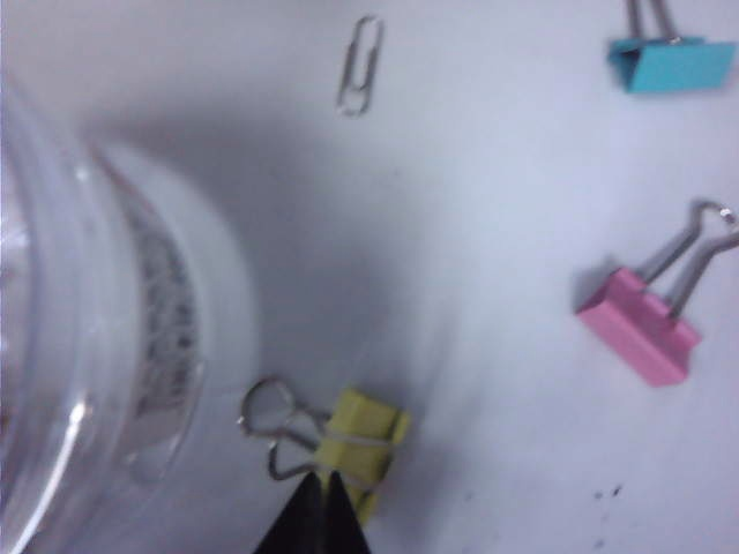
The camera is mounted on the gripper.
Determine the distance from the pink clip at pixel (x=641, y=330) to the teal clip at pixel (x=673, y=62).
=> 6.8 cm
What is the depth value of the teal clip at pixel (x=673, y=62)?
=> 13.2 cm
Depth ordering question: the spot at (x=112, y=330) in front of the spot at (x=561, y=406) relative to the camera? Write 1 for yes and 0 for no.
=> 1
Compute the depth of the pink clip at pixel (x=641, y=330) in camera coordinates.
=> 12.2 cm
